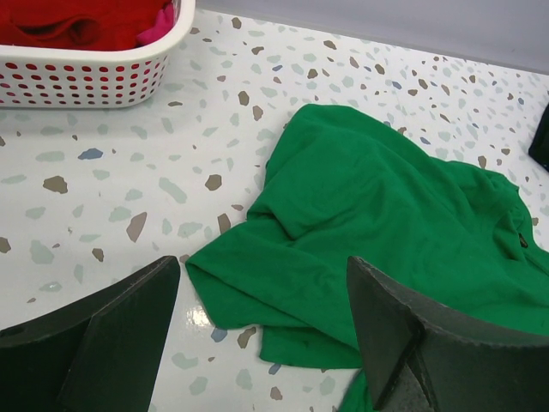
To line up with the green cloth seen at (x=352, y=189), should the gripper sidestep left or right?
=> right
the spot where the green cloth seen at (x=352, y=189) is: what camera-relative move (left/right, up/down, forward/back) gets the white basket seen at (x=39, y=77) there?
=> right: 0.247 meters, down: 0.080 meters, forward: 0.065 meters
